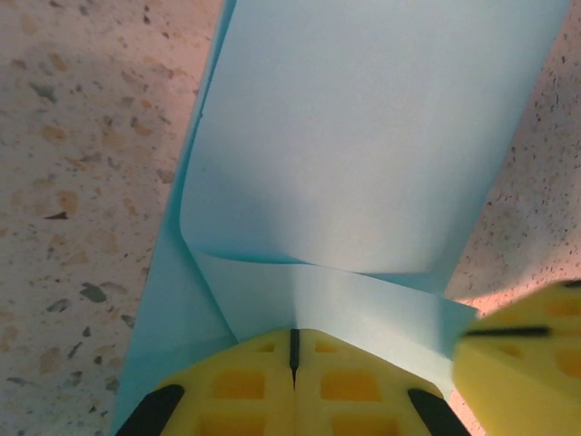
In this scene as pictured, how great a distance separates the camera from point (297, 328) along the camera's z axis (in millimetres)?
94

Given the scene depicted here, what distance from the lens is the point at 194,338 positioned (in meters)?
0.080

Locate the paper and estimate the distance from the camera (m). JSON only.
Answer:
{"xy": [363, 136], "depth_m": 0.090}

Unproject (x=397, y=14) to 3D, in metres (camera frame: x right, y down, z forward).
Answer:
(0.026, -0.050, 0.085)

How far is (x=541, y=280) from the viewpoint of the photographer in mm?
158

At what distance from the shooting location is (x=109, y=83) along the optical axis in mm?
60

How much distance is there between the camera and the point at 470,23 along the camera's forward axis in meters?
0.098

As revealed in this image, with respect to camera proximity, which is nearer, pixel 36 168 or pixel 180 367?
pixel 36 168

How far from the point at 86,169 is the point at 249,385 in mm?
51

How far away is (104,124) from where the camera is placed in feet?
0.202

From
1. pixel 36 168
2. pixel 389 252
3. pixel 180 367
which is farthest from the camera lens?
pixel 389 252

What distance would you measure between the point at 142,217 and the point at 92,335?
0.084 feet

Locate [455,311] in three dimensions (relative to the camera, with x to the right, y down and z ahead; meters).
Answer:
(0.059, 0.034, 0.126)

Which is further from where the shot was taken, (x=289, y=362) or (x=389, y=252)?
(x=389, y=252)

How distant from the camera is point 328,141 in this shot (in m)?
0.085

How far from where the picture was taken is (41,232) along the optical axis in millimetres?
61

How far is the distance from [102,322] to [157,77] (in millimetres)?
48

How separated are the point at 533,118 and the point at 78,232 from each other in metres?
0.144
